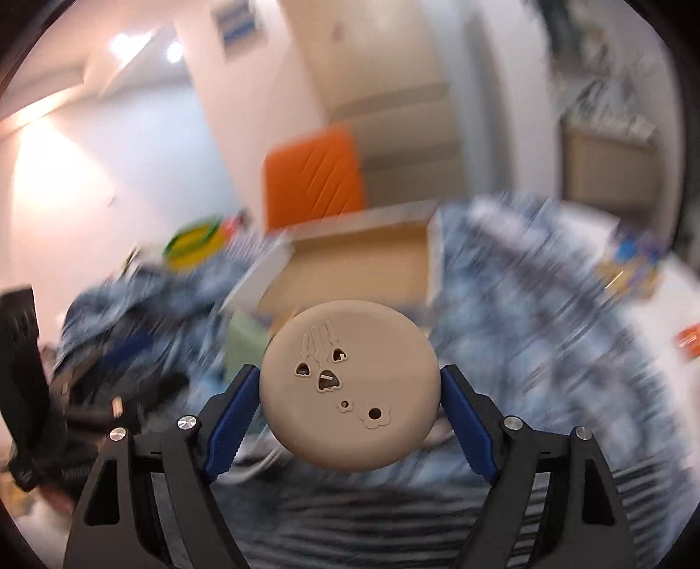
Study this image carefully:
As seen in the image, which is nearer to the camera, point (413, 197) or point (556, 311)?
point (556, 311)

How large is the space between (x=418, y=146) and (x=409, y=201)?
251 millimetres

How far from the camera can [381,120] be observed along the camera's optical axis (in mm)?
888

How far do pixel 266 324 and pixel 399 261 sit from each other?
19.0cm

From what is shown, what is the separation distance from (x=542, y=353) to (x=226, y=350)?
11.39 inches

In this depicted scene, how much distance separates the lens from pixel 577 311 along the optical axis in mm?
177

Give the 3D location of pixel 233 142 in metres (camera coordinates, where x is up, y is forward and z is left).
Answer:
(1.053, 1.503, 0.800)

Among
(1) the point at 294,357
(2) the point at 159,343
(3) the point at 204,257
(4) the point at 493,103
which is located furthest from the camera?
(4) the point at 493,103

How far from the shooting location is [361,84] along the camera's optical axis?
0.801 metres

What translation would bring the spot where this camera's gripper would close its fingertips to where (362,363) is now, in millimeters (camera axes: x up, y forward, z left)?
(8, -20, -4)

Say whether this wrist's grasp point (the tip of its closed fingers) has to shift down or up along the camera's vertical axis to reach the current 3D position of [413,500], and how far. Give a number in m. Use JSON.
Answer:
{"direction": "down", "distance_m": 0.084}

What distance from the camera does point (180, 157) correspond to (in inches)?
94.93

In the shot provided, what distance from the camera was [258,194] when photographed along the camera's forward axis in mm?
1751

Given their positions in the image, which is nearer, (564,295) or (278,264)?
(564,295)

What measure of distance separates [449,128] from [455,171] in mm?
187

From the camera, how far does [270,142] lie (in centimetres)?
148.8

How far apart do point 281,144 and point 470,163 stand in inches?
46.53

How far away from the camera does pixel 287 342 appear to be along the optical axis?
0.381 feet

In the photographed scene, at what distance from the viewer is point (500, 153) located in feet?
3.473

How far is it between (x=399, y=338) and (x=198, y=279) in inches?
15.66

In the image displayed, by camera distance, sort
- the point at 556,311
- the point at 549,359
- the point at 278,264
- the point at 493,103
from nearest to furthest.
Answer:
the point at 549,359
the point at 556,311
the point at 278,264
the point at 493,103

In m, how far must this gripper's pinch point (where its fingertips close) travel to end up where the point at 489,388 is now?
0.121

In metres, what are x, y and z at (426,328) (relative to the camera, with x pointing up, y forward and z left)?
(-0.030, 0.236, -0.070)

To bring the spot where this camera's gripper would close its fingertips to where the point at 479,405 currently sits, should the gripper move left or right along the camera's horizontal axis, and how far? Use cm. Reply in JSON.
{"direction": "right", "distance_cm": 4.4}

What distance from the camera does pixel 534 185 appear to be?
37.71 inches

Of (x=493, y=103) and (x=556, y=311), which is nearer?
(x=556, y=311)

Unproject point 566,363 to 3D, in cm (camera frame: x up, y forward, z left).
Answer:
(-5.3, 15.6, -17.1)
